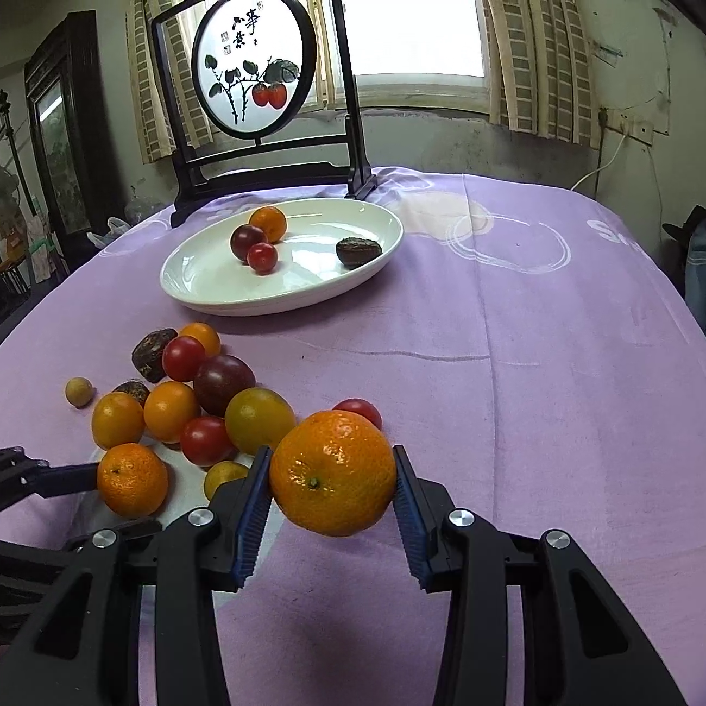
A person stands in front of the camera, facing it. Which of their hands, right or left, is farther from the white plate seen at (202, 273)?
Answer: left
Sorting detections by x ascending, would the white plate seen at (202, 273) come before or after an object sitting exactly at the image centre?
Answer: before
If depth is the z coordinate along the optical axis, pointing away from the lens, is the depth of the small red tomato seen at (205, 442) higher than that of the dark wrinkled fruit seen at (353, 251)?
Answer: no
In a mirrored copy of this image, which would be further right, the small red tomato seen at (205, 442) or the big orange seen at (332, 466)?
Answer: the small red tomato
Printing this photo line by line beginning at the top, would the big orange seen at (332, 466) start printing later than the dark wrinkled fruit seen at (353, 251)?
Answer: yes
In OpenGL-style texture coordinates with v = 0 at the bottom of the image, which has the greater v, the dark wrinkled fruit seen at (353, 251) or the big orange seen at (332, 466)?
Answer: the dark wrinkled fruit
